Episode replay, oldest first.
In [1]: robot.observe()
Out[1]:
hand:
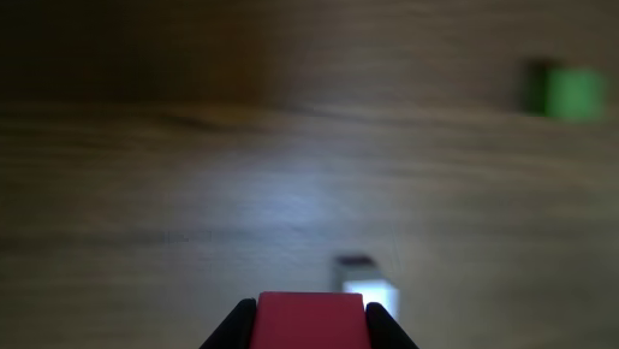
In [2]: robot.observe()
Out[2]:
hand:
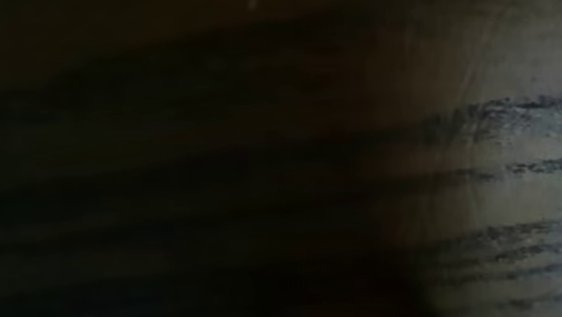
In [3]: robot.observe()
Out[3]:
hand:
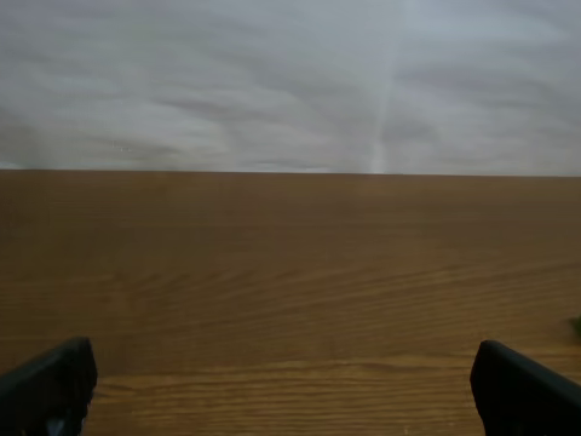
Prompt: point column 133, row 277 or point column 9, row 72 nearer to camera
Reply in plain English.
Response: Point column 133, row 277, I think.

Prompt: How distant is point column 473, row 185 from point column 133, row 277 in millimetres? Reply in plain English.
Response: Looks like 569 mm.

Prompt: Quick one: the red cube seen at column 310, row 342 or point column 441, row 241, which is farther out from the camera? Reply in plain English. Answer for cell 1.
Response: point column 441, row 241

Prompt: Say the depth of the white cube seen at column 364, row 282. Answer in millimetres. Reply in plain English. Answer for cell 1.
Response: I'd say 235 mm.

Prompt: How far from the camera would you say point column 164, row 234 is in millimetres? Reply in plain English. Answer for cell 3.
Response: Somewhere near 468 mm.

